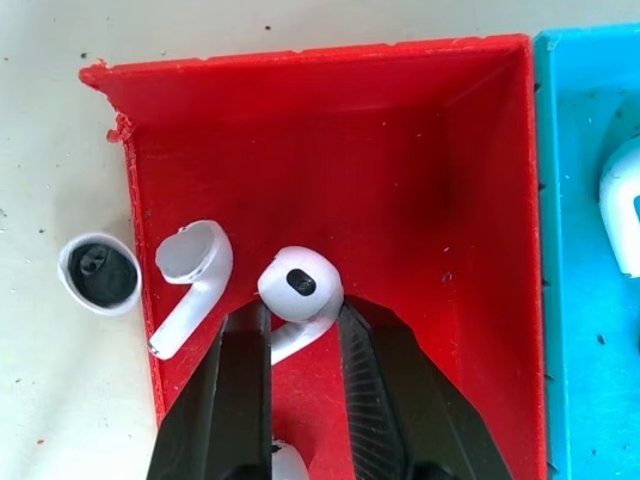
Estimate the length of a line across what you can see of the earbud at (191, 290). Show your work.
Real size ~ 2.6 cm
Edges: (188, 337), (197, 221)
Size in pixels = sqrt((197 - 188)**2 + (337 - 221)**2) = 116 px
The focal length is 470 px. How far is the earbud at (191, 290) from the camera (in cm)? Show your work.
Depth = focal length * real size / size in pixels = 470 * 2.6 / 116 = 10.5 cm
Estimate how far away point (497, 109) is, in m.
0.096
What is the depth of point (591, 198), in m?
0.122
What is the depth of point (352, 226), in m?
0.119
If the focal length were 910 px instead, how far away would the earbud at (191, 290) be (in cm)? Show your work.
Depth = focal length * real size / size in pixels = 910 * 2.6 / 116 = 20.4 cm
